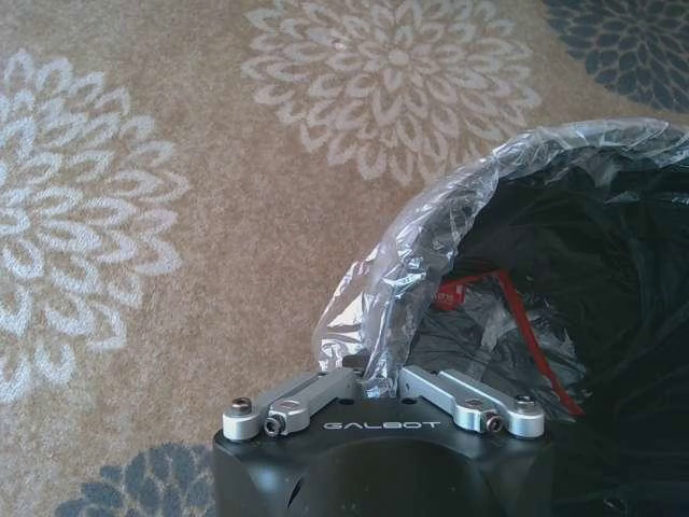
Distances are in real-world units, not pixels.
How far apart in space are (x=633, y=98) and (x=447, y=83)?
0.319m

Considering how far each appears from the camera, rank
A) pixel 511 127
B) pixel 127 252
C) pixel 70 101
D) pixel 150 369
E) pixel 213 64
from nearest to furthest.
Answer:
1. pixel 150 369
2. pixel 127 252
3. pixel 70 101
4. pixel 213 64
5. pixel 511 127

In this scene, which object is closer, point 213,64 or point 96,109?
point 96,109

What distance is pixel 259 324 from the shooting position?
1.549 ft

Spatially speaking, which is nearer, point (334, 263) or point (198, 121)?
point (334, 263)

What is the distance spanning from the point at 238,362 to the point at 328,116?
34.4cm

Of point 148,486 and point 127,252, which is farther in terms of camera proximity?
point 127,252

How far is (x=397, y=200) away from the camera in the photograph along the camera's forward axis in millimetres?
552

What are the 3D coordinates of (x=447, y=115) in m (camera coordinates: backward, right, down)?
(-0.612, 0.147, -0.215)

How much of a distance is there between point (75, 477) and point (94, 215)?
0.273 m

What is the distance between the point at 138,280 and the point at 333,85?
0.368m

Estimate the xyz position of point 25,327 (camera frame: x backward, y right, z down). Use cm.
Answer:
(-43.3, -32.9, 6.5)

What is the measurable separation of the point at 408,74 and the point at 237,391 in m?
0.498

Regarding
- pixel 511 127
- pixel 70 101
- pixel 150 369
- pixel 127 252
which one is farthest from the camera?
pixel 511 127

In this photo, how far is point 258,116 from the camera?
0.563 meters

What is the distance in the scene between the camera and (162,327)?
45.4cm

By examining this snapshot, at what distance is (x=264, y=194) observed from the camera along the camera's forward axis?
52.6 cm

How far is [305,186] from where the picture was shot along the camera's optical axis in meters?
0.539

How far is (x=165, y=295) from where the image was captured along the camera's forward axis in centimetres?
46.6

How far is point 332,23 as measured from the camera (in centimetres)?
63.8

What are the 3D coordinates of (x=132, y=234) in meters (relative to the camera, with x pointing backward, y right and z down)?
(-0.484, -0.244, -0.035)

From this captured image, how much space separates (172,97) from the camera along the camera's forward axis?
1.812ft

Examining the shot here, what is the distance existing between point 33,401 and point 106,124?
1.078 feet
